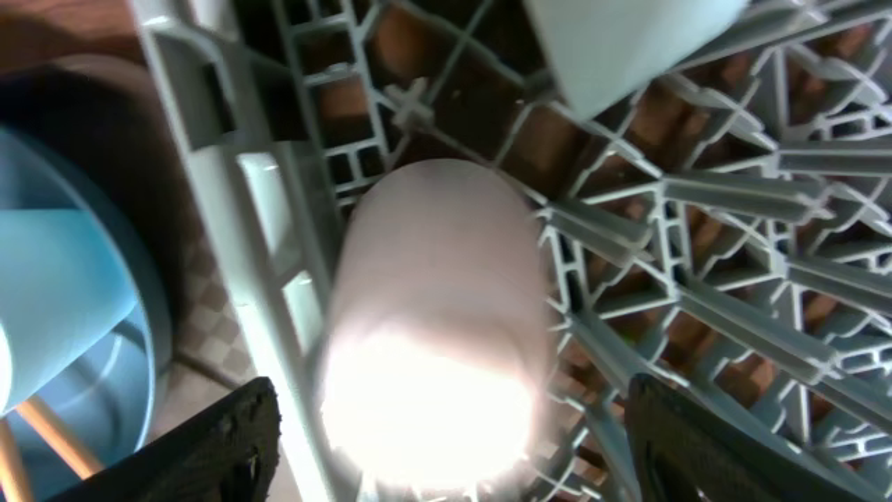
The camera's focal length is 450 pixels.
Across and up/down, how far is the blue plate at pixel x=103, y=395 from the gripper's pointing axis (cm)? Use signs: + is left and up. 17.1, -9.0
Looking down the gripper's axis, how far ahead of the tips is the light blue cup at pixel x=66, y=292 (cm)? 6.5
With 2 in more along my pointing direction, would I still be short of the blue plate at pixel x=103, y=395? yep
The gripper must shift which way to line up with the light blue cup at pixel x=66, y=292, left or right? left
